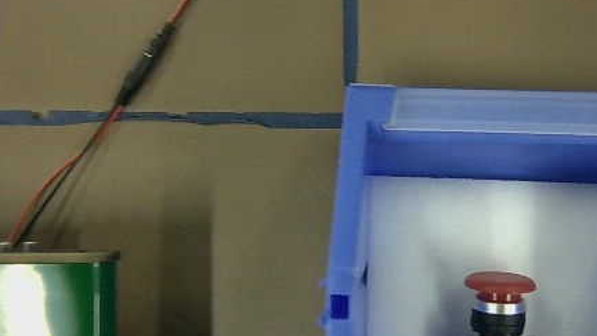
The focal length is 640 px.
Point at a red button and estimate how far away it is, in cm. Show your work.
Location: (495, 286)
Edge pixels: (467, 286), (535, 286)
Size in pixels = 535 - 467 = 68 px
True size ≈ 3.6 cm
Distance from the camera = focal length * true size / size in pixels = 640 * 3.6 / 68 = 33.9 cm
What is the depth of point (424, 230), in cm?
38.0
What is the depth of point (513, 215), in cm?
38.1
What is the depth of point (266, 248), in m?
0.407
